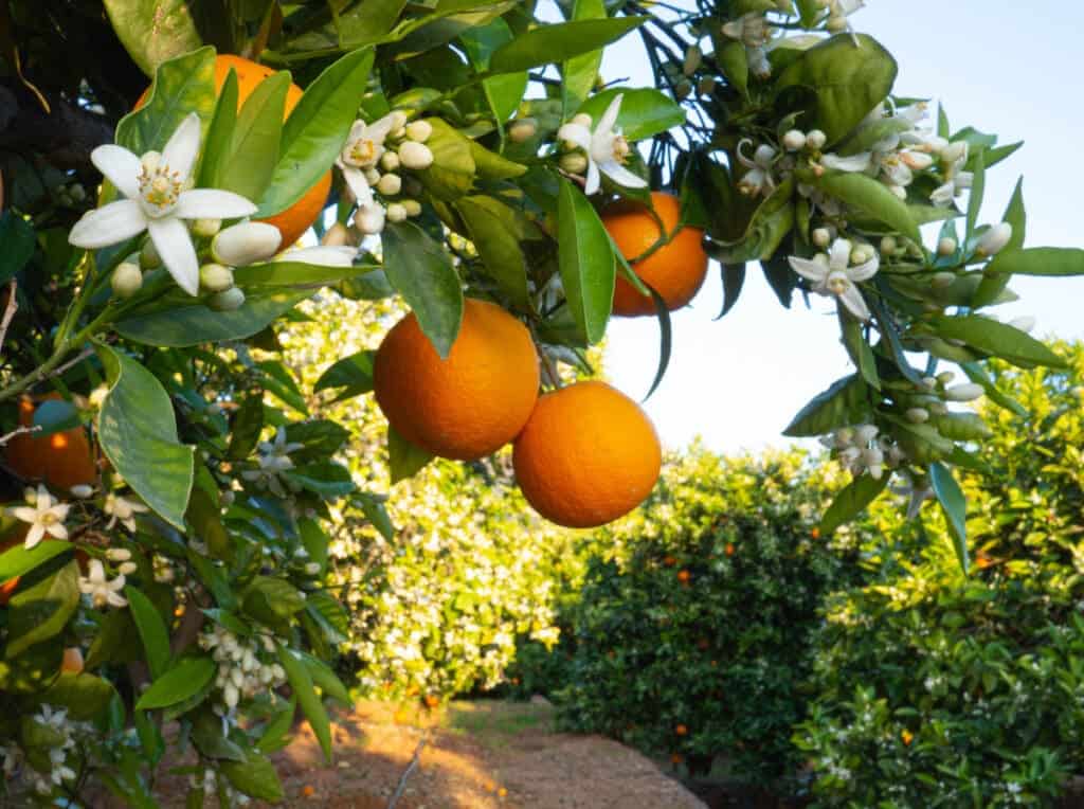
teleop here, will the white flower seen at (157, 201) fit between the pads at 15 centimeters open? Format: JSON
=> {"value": true}
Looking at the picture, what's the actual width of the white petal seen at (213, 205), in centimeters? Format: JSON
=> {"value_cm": 1.0}
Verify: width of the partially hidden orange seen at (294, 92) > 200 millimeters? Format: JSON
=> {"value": false}
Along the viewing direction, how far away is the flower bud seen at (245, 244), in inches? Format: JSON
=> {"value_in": 20.9}
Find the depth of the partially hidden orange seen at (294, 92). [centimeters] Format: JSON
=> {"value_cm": 64.8}
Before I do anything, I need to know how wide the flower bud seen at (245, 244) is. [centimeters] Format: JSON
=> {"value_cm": 1.4}
